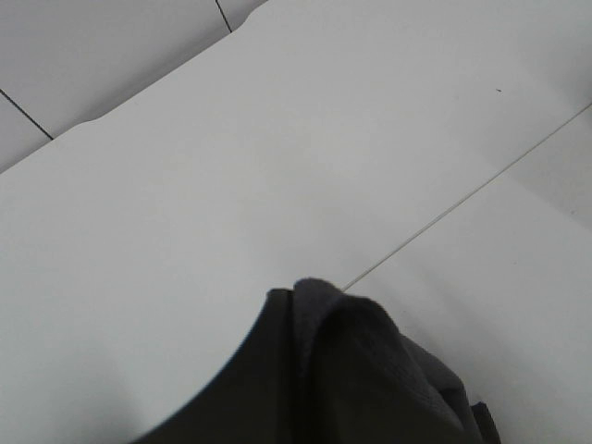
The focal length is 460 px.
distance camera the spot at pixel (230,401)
Approximately 69 mm.

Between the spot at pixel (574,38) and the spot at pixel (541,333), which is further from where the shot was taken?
The spot at pixel (574,38), I'd say.

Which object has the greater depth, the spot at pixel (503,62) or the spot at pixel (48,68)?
The spot at pixel (48,68).

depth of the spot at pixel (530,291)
The spot at pixel (530,291) sits about 453 mm away.

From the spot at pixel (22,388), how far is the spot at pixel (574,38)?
842 mm

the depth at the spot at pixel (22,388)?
Its depth is about 571 mm.

